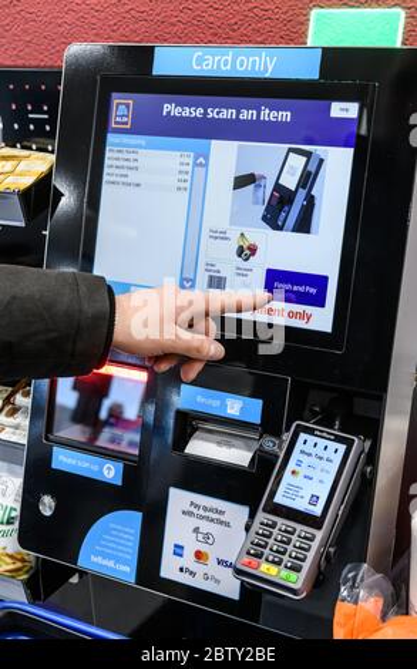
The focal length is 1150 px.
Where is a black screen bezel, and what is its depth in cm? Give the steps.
Pixel: (245, 91)
Opposite edges: (97, 83), (356, 239)
Apparent span = sqrt((356 - 97)**2 + (239 - 83)**2) = 302 px
Physical span ~ 34.8 cm
Depth = focal length * physical span / apparent span = 1150 * 34.8 / 302 = 132.5 cm
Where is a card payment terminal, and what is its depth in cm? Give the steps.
Pixel: (301, 510)
Opposite edges: (266, 587), (336, 432)
Apparent span = sqrt((336 - 266)**2 + (587 - 432)**2) = 170 px
Physical span ~ 18.8 cm
Depth = focal length * physical span / apparent span = 1150 * 18.8 / 170 = 127.2 cm
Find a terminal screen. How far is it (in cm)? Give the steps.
Pixel: (229, 198)
Opposite edges: (104, 172), (343, 221)
Apparent span = sqrt((343 - 104)**2 + (221 - 172)**2) = 244 px
Physical span ~ 28.6 cm
Depth = focal length * physical span / apparent span = 1150 * 28.6 / 244 = 134.8 cm
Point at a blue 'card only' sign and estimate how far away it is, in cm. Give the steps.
Pixel: (238, 61)
Opposite edges: (154, 60), (319, 63)
Apparent span = sqrt((319 - 154)**2 + (63 - 60)**2) = 165 px
Physical span ~ 19.4 cm
Depth = focal length * physical span / apparent span = 1150 * 19.4 / 165 = 135.2 cm
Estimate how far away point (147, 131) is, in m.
1.398
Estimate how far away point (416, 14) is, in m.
1.488
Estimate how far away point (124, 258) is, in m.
1.417
